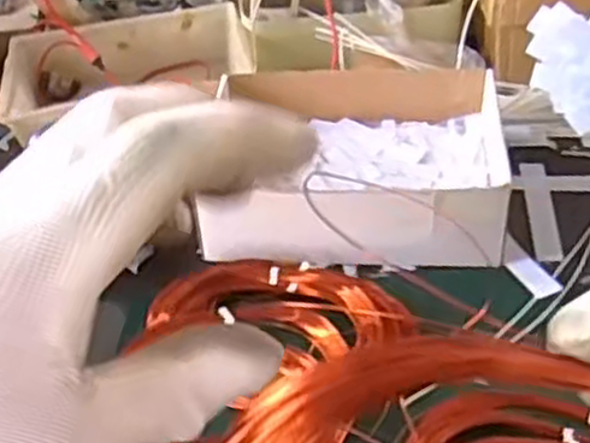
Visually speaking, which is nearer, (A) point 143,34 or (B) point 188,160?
(B) point 188,160

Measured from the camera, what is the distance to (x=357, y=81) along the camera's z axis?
81.0 cm

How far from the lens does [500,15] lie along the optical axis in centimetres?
84.2

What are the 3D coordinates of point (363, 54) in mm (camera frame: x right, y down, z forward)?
(69, -169, 887)

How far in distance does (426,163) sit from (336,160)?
0.252ft

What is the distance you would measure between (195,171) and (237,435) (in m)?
0.061

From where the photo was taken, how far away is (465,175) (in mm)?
743

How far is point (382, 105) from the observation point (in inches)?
32.12

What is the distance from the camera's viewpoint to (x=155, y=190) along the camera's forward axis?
20.3 centimetres

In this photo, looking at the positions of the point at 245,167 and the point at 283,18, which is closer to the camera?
the point at 245,167

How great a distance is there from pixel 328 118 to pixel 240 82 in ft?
0.291

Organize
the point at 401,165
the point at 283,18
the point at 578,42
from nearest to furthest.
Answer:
the point at 578,42, the point at 401,165, the point at 283,18

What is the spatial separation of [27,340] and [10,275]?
15 millimetres

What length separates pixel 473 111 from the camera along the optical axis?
79.8 cm

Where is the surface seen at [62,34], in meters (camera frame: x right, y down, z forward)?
(-0.248, -0.200, 0.918)

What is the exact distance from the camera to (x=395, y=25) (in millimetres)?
890

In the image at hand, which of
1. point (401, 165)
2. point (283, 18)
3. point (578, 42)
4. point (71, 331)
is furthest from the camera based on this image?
point (283, 18)

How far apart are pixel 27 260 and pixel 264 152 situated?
0.064 meters

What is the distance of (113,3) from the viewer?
3.331 feet

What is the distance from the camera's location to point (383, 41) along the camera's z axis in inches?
35.56

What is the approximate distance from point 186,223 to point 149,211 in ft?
0.258

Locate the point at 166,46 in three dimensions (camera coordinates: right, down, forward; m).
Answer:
(-0.142, -0.194, 0.961)

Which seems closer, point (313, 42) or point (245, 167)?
point (245, 167)
